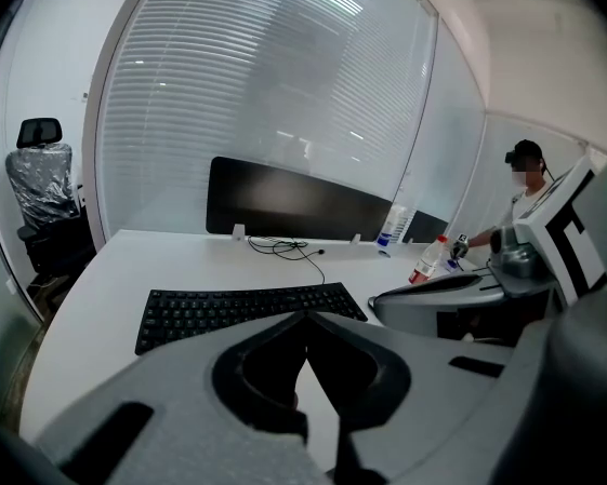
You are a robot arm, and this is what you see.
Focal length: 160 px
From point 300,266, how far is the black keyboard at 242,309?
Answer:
around 24.5cm
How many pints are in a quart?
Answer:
There are two pints in a quart.
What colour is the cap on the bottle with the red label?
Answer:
The bottle's cap is red.
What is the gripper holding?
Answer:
The gripper doesn't appear to be holding anything.
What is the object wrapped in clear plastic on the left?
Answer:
An office chair
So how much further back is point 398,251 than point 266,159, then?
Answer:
around 40.8cm
